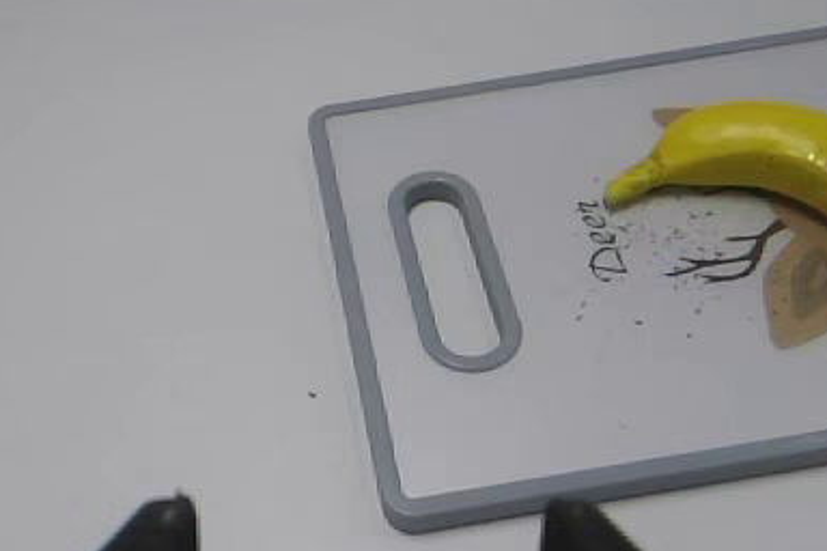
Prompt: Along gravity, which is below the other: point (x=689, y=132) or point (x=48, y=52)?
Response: point (x=48, y=52)

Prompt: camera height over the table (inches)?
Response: 13.4

